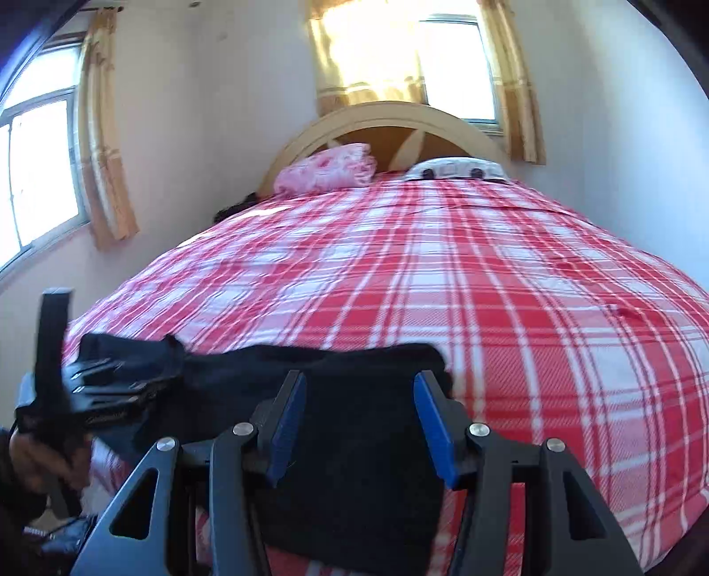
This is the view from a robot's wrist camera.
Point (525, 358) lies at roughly 18cm from the camera.
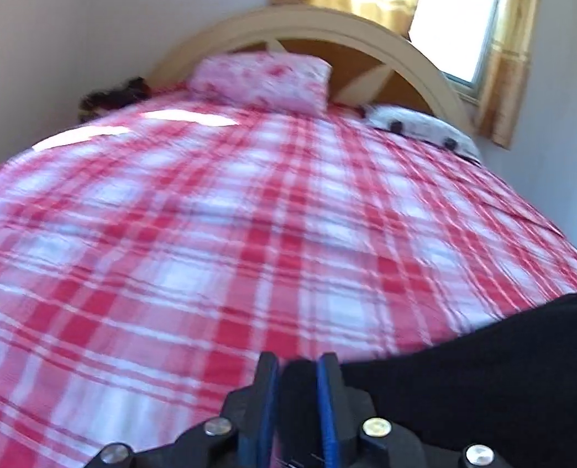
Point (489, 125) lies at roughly 166cm from the camera.
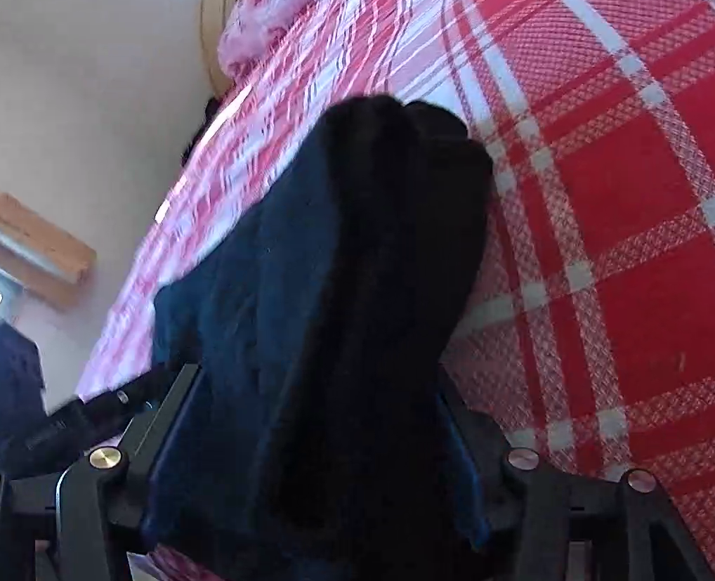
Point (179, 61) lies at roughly 184cm from the camera.
